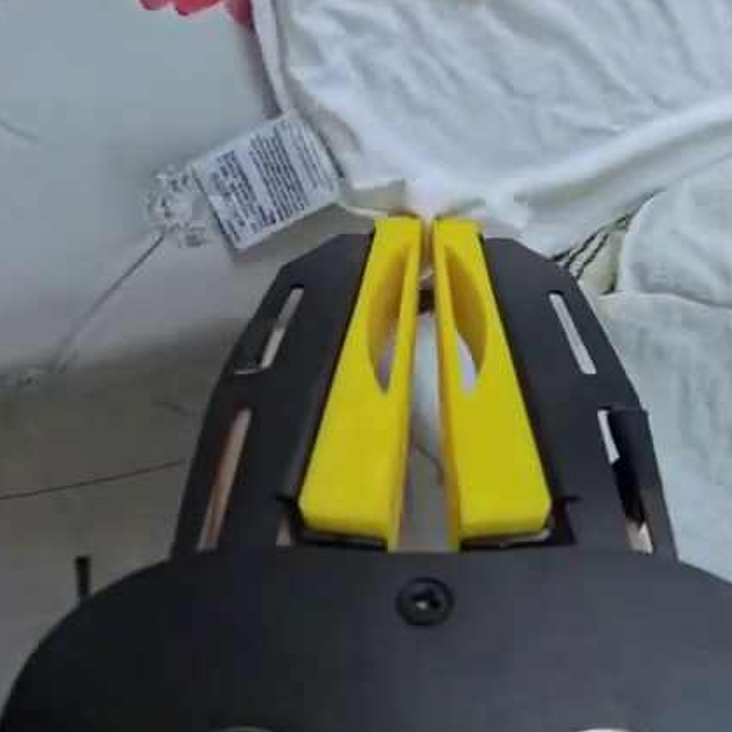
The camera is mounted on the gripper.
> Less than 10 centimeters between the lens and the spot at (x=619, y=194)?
No
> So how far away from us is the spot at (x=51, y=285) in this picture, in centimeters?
Looks like 17.9 centimeters.
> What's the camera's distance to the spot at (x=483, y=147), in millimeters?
Its depth is about 209 millimeters.
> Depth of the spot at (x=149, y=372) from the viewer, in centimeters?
Maybe 21.4 centimeters.
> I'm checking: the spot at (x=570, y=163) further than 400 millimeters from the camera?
No
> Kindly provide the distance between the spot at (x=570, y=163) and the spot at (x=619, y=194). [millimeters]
roughly 45 millimeters
